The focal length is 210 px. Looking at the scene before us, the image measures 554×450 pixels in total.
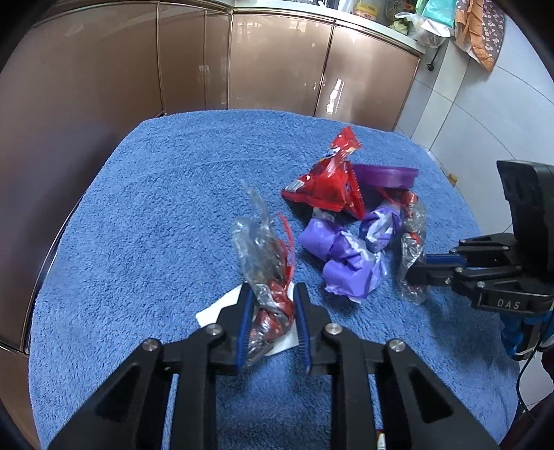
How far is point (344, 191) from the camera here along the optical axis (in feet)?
0.491

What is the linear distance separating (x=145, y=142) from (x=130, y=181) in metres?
0.090

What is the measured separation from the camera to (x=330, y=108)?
918 millimetres

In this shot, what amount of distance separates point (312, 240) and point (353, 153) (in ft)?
0.643

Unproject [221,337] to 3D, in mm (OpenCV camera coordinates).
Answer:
(-20, 40, 73)

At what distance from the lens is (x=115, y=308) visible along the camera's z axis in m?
0.125

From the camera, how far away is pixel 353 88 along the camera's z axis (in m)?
0.808

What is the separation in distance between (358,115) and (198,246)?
3.597ft

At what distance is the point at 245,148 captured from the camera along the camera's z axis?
0.841 feet

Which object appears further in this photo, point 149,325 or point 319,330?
point 149,325

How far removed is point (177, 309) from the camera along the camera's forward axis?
0.136 metres

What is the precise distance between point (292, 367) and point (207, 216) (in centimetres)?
14.3

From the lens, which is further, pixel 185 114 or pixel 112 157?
pixel 185 114

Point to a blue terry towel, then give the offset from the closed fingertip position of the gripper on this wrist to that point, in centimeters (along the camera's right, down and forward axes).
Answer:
(145, 208), offset (-12.8, -6.0, 5.4)

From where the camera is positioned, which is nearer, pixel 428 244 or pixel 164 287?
pixel 164 287

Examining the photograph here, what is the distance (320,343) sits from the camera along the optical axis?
7.2cm

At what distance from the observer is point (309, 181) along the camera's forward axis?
0.577 ft

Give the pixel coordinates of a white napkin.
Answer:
(215, 312)

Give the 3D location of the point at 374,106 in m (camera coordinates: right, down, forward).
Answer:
(0.513, -0.649, 0.861)
